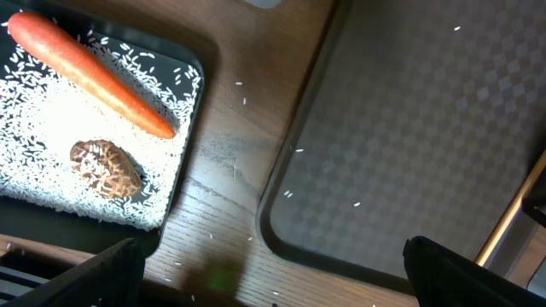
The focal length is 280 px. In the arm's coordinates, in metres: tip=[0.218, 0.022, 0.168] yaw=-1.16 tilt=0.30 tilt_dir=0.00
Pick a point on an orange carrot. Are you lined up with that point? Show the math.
Orange carrot: at (44, 39)
Where the gripper would land: (251, 155)
Offset right in the picture ≈ -0.157 m
Offset up in the picture ≈ 0.096 m
Picture right, in the arm's axes = (cos(yaw), sin(yaw)) = (cos(-1.16), sin(-1.16)) = (0.399, -0.917)
Picture up, in the arm's axes = (-sin(yaw), cos(yaw)) = (0.917, 0.399)
Move = offset right × picture right + offset up × picture up = -0.157 × (0.399, -0.917) + 0.096 × (0.917, 0.399) = (0.025, 0.182) m
Goal = tip + move = (0.218, 0.022) + (0.025, 0.182) = (0.243, 0.204) m
Distance to move = √(0.025² + 0.182²) = 0.184 m
Lined up (within 0.02 m)? 0.184 ≥ 0.02, so no
